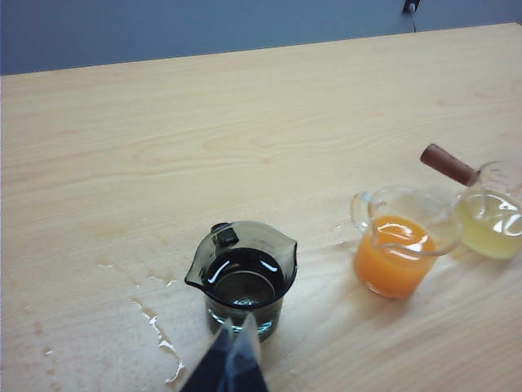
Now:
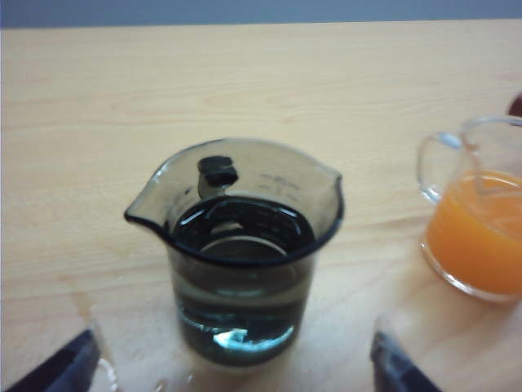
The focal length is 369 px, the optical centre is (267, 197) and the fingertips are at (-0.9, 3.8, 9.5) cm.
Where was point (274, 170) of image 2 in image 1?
[259, 237]
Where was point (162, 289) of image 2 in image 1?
[195, 303]
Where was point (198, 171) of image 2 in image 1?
[216, 241]
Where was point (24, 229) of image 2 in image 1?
[100, 268]
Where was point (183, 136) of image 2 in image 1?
[191, 182]
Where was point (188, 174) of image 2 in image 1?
[211, 246]
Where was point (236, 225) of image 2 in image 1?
[238, 266]
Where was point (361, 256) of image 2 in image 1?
[316, 271]
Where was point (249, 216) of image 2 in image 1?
[245, 261]
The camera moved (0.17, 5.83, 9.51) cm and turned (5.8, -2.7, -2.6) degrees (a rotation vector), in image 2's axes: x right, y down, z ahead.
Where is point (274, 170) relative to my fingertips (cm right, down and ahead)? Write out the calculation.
In image 1: (259, 237)
Lens distortion: small
Without the rotation = (259, 237) rotated by (-5.8, 2.7, 2.6) degrees = (274, 275)
Parallax in y = 275 - 170 = 105 px
Pixels from centre = 275 - 197 = 78 px
Depth = (focal length * move down - pixels from centre * move ahead) / parallax = (369 * 5.83 - 78 * 9.51) / 105 = (2151.27 - 741.78) / 105 = 1409.49 / 105 = 13.4 cm
Right of the camera = (x - centre x) * depth / focal length = (274 - 267) * 13.4 / 369 = 0.3 cm
Down from the camera = (y - centre y) * depth / focal length = (170 - 197) * 13.4 / 369 = -1.0 cm
From the fingertips = (right, down, depth) - fingertips = (0.3, -1.0, 13.4) - (-0.9, 3.8, 9.5) = (1.2, -4.8, 3.9) cm
Is that point where the fingertips would close? no
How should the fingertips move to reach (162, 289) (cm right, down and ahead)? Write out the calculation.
In image 1: (195, 303)
Lens distortion: small
Without the rotation = (195, 303) rotated by (-5.8, 2.7, 2.6) degrees = (205, 341)
Parallax in y = 341 - 289 = 52 px
Pixels from centre = 341 - 197 = 144 px
Depth = (focal length * move down - pixels from centre * move ahead) / parallax = (369 * 5.83 - 144 * 9.51) / 52 = (2151.27 - 1369.44) / 52 = 781.83 / 52 = 15.0 cm
Right of the camera = (x - centre x) * depth / focal length = (162 - 267) * 15.0 / 369 = -4.3 cm
Down from the camera = (y - centre y) * depth / focal length = (289 - 197) * 15.0 / 369 = 3.7 cm
From the fingertips = (right, down, depth) - fingertips = (-4.3, 3.7, 15.0) - (-0.9, 3.8, 9.5) = (-3.4, -0.1, 5.5) cm
Is that point where the fingertips would close? no
